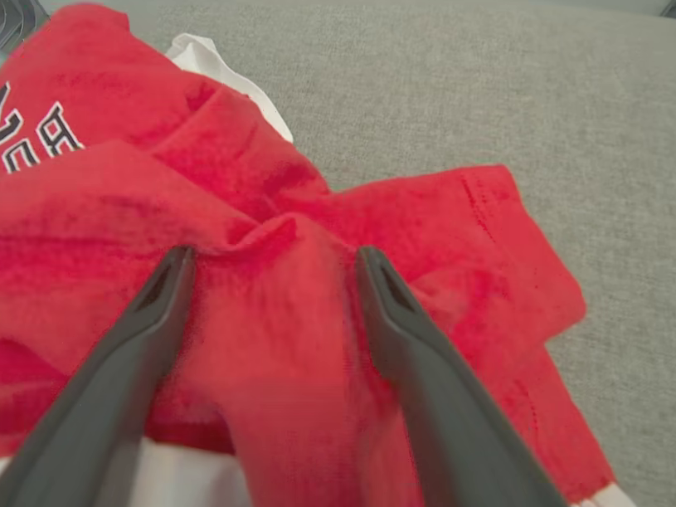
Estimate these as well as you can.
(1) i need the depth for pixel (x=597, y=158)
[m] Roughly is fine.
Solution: 0.20
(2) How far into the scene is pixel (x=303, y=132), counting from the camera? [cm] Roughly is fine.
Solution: 20
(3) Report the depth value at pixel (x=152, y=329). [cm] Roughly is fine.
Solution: 8
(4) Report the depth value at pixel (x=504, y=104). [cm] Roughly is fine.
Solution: 21
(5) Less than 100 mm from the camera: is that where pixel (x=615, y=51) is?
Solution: no
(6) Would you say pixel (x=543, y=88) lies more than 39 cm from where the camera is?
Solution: no
